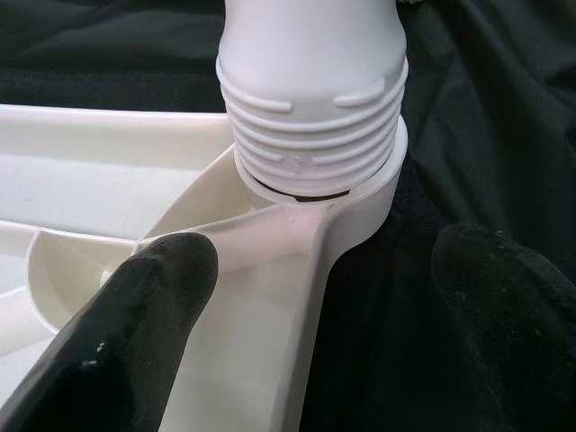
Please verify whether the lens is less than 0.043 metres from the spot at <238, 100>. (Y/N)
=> N
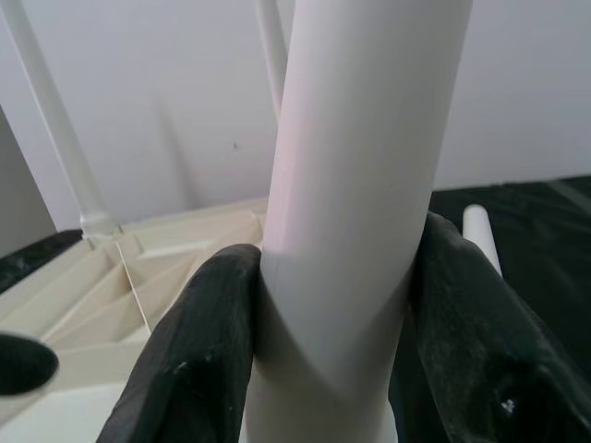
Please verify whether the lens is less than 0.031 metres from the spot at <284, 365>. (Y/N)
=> N
